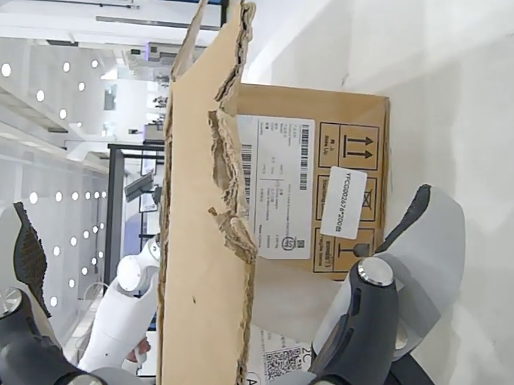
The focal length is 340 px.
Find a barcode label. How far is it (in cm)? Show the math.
Position in the image: (304, 136)
Edge pixels: (303, 190), (305, 126)
Span in pixels = sqrt((305 - 303)^2 + (190 - 126)^2) = 64 px
Real span: about 4.5 cm
Distance = focal length * real span / span in pixels = 340 * 4.5 / 64 = 23.9 cm
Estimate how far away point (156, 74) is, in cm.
538.5
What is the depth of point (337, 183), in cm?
23.6
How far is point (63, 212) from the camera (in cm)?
601.5
